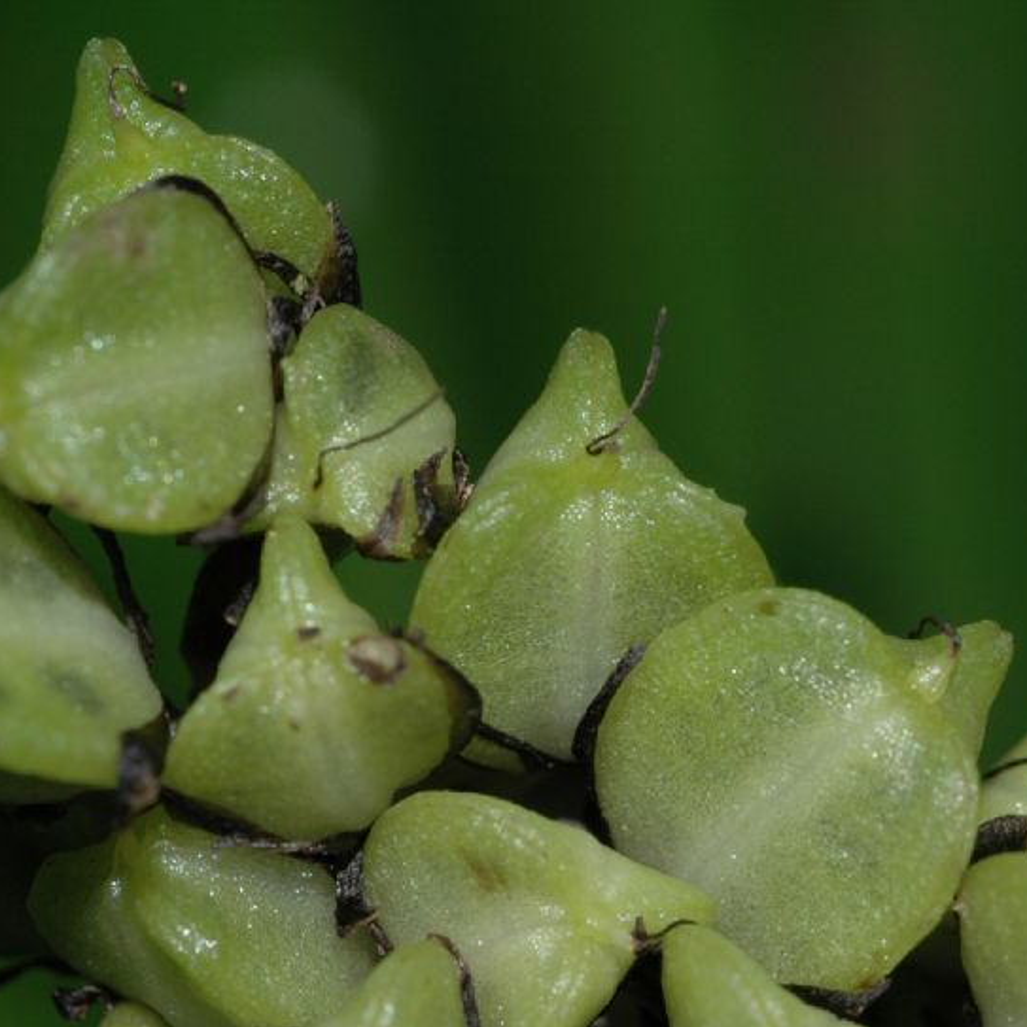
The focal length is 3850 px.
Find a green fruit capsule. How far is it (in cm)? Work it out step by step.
Pixel: (574, 557)
Edges: (483, 757), (609, 343)
Size in the image = √((609 − 483)² + (757 − 343)²) = 433 px
Actual size ≈ 1.3 cm
Distance from the camera = focal length × actual size ÷ size in the image = 3850 × 1.3 ÷ 433 = 11.6 cm
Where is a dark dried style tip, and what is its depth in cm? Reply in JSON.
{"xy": [642, 392], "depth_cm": 11.6}
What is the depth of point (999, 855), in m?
0.111
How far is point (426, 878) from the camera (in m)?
0.110
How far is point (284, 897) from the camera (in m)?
0.112
